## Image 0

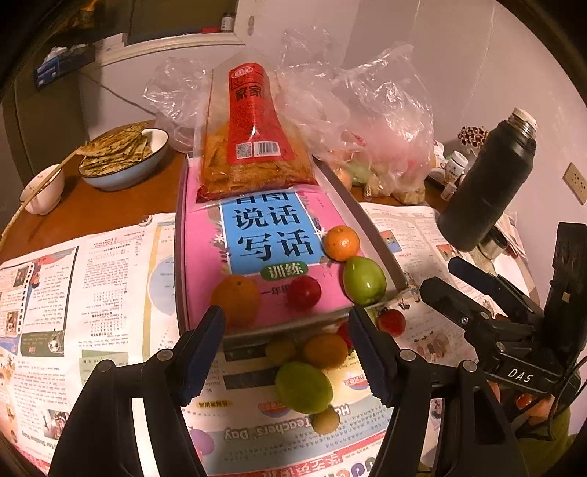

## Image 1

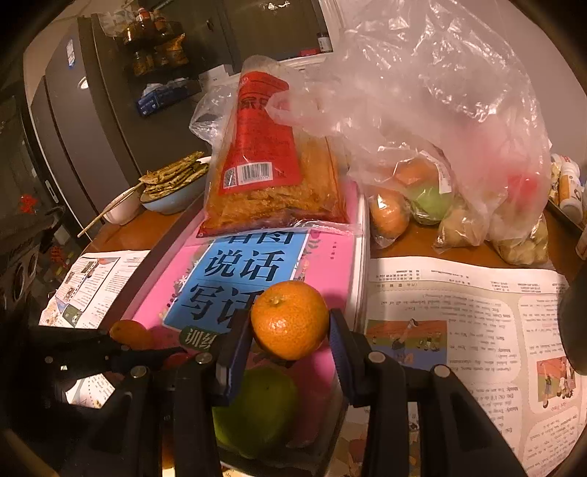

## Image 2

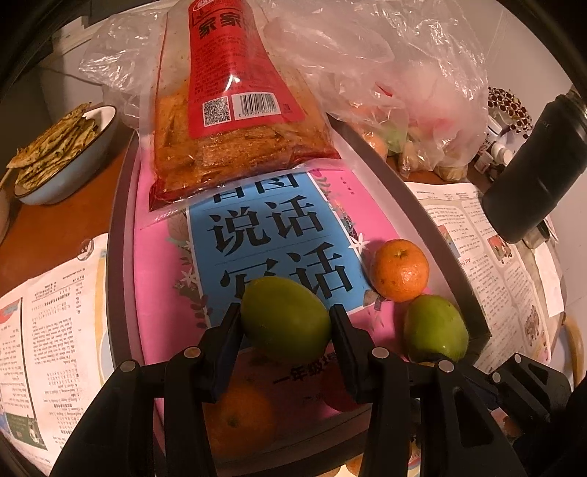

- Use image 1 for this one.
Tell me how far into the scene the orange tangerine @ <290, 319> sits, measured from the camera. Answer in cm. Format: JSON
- {"result_cm": 9.9}
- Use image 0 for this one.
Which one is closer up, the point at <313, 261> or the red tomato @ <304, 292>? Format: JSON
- {"result": "red tomato @ <304, 292>"}
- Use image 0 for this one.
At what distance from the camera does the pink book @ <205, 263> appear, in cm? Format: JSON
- {"result_cm": 22.8}
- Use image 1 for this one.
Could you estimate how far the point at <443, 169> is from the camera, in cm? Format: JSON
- {"result_cm": 15.9}
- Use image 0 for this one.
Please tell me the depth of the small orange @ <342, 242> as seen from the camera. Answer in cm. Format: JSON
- {"result_cm": 23.7}
